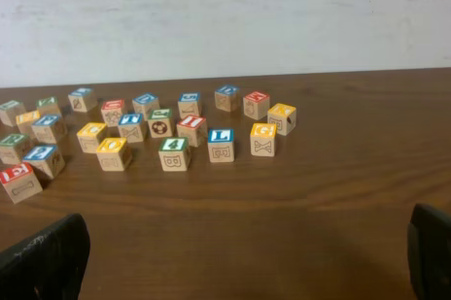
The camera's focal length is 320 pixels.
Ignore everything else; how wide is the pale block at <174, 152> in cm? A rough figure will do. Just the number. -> 4
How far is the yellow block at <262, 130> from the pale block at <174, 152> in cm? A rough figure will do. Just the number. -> 11
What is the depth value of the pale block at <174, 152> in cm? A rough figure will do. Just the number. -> 37
